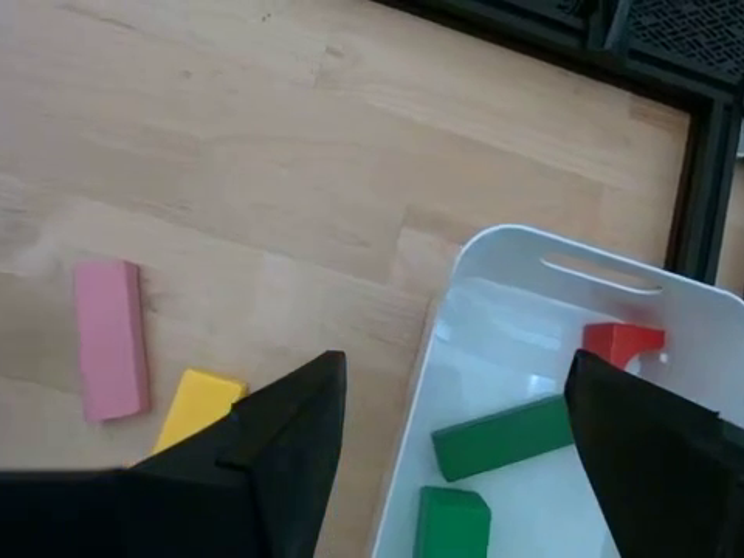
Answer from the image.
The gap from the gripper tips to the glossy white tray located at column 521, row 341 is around 6.9 inches.
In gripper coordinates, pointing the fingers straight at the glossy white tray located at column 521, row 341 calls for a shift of 1.9 inches to the right and 2.9 inches down.
